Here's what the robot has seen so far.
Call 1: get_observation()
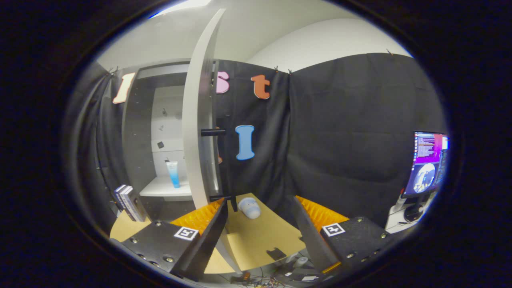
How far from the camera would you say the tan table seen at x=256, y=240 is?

54.4 cm

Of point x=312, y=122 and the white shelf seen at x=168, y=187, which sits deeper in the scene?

Point x=312, y=122

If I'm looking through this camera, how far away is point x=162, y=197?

61.2 cm

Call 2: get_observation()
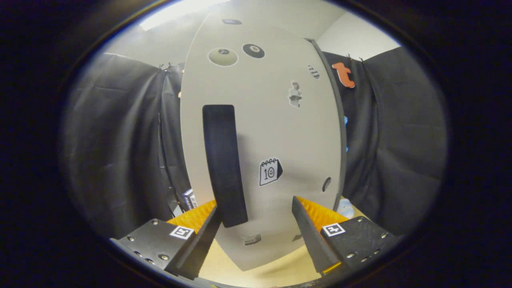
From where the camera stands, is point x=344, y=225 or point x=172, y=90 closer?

Point x=344, y=225

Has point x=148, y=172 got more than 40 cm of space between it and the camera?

Yes

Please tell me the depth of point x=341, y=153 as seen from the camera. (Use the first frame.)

75.2 cm

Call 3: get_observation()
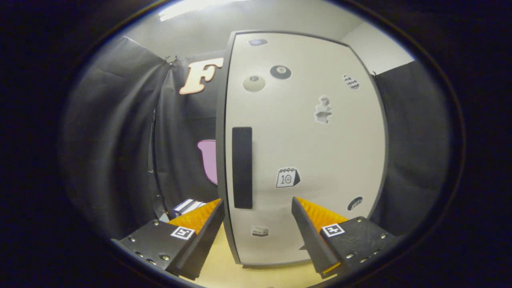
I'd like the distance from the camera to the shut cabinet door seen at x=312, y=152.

22.2 cm

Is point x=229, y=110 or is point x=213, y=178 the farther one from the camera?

Point x=213, y=178

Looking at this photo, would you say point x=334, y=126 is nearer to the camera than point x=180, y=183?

Yes

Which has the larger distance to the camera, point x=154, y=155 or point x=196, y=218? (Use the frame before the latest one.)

Point x=154, y=155

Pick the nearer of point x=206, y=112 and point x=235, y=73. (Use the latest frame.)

Point x=235, y=73

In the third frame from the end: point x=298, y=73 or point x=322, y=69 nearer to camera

Point x=322, y=69

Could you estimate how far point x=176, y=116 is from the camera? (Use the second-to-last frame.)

74.5 cm

